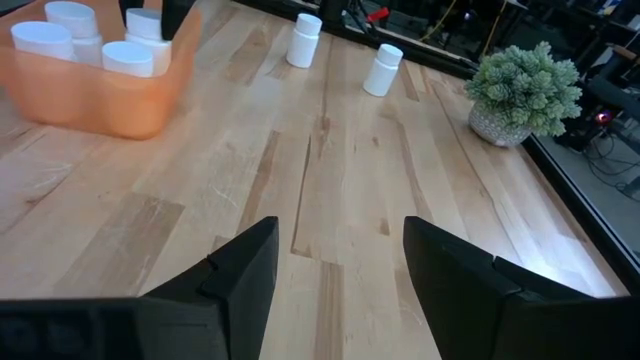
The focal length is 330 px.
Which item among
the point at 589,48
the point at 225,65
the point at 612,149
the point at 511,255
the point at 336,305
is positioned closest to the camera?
the point at 336,305

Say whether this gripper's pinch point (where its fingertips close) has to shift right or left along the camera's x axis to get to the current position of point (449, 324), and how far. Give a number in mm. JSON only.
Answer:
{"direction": "right", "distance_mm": 21}

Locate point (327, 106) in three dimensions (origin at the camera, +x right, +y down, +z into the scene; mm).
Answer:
(14, -101, 452)

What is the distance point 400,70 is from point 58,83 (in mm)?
572

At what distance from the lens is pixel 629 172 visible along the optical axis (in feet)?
9.726

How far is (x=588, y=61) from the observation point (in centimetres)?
353.5

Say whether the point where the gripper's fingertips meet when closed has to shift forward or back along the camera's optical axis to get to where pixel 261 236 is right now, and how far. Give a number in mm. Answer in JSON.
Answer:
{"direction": "back", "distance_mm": 20}

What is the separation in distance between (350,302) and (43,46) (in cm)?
29.6

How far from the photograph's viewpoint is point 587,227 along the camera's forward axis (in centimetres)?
40.6

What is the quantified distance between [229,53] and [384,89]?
246mm

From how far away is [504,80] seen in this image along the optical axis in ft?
1.489

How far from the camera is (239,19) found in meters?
0.604

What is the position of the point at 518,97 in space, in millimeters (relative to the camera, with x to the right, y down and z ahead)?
(276, -112, 443)

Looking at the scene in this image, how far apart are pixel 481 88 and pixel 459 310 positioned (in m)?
0.488

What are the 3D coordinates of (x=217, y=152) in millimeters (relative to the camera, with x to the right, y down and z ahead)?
(-98, -26, 320)

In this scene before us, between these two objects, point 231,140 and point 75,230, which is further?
point 231,140

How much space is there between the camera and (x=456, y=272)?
73mm

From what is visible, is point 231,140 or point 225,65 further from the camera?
point 225,65

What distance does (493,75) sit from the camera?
455 mm

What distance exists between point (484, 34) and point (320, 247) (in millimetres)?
5568

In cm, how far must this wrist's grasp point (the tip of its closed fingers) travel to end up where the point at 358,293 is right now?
16.0

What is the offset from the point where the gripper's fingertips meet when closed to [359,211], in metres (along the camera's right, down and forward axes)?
(0.031, 0.013, 0.209)

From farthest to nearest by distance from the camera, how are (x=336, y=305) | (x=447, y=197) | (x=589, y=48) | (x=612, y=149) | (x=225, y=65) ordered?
(x=589, y=48), (x=612, y=149), (x=225, y=65), (x=447, y=197), (x=336, y=305)

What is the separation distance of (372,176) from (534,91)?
0.267 metres

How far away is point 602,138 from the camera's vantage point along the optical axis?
10.614 ft

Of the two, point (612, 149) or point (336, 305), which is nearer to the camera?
point (336, 305)

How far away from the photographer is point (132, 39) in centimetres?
29.5
